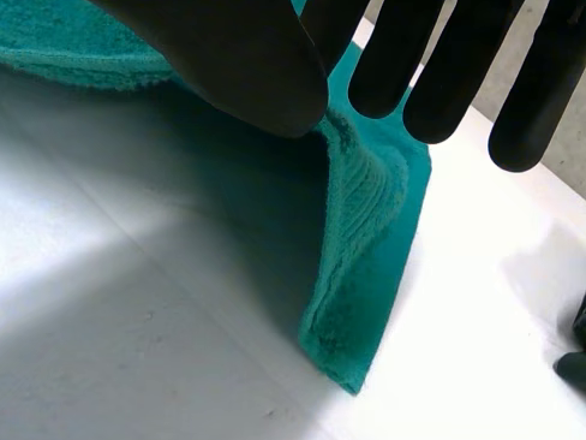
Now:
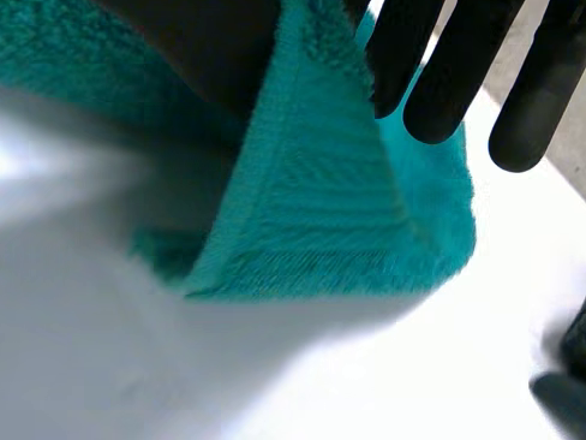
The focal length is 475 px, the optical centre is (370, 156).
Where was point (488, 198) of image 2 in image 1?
[489, 207]
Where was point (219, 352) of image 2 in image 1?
[315, 378]
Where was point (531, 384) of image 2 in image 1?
[554, 365]
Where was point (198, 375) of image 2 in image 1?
[306, 398]
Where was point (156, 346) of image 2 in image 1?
[272, 381]
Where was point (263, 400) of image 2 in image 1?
[355, 410]
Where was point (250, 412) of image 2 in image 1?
[348, 421]
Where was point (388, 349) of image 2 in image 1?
[436, 355]
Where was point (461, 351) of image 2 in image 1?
[493, 347]
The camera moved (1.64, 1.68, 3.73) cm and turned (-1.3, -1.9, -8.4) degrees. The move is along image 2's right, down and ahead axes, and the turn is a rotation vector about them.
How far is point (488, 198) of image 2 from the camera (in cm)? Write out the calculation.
Match in image 1: (489, 207)
Lens distortion: small
With the camera's turn undone = (489, 207) rotated by (1.3, 1.9, 8.4) degrees = (497, 215)
Parallax in y = 215 - 198 = 17 px
Pixels from centre = 215 - 156 = 59 px
Depth = (focal length * move down - pixels from centre * move ahead) / parallax = (475 * 1.68 - 59 * 3.73) / 17 = (798 - 220.07) / 17 = 577.93 / 17 = 34.0 cm
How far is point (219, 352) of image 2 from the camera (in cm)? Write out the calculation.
Match in image 1: (315, 378)
Lens distortion: small
With the camera's turn undone = (315, 378) rotated by (1.3, 1.9, 8.4) degrees = (301, 355)
Parallax in x = 301 - 219 = 82 px
Pixels from centre = 301 - 370 = -69 px
Depth = (focal length * move right - pixels from centre * move ahead) / parallax = (475 * 1.64 - (-69) * 3.73) / 82 = (779 - (-257.37)) / 82 = 1036.37 / 82 = 12.6 cm
